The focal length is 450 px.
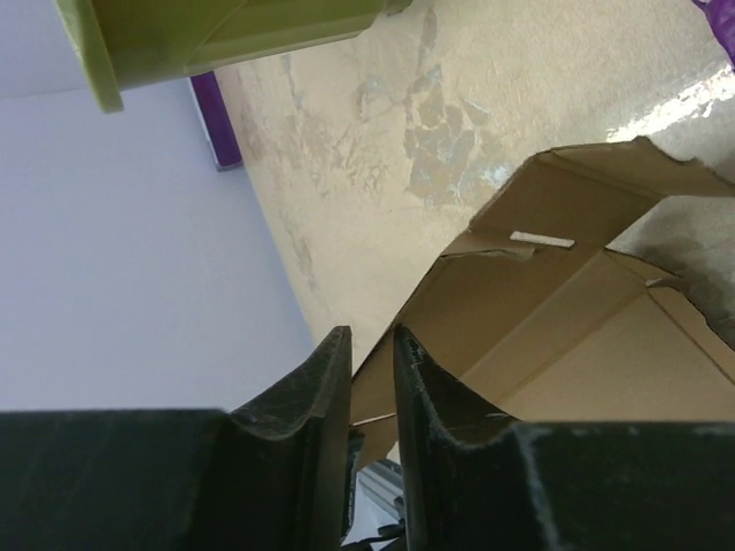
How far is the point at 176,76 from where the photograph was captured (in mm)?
207

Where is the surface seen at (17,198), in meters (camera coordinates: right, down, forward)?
(-0.550, -0.129, 0.683)

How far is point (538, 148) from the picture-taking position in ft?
0.681

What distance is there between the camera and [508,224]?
0.137m

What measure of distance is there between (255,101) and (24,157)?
0.408 m

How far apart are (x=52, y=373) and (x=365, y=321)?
51.1 centimetres

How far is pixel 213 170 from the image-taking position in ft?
2.585

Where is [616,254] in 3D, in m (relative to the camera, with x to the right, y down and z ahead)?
(0.092, -0.011, 0.172)

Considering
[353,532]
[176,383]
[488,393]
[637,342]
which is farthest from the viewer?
[353,532]

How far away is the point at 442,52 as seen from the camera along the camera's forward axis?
0.242 m

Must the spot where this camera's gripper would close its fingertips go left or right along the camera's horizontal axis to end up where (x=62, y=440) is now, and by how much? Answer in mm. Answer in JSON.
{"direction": "left", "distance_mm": 21}

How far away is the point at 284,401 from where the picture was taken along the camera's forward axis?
85mm

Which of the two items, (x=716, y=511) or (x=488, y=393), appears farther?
(x=488, y=393)

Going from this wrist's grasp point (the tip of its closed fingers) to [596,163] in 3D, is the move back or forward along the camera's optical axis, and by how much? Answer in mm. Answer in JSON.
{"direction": "back", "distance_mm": 27}

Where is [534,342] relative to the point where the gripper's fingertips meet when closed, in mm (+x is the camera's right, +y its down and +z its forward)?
(71, 9, 49)

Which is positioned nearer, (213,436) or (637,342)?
(213,436)

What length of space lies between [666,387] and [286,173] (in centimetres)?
48.9

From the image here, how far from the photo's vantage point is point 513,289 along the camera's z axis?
0.163m

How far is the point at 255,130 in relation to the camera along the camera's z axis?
63.0cm

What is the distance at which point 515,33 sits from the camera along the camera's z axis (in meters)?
0.197

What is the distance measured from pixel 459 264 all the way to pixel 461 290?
14mm

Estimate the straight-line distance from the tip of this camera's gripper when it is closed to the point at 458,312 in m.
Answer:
0.033

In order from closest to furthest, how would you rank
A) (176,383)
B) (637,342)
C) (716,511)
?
(716,511) → (637,342) → (176,383)

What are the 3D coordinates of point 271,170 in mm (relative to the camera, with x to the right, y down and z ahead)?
(-146, -156, 628)

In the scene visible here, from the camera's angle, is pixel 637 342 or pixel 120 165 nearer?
pixel 637 342

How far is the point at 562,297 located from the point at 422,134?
15.1 cm

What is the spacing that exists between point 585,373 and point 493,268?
9.2 cm
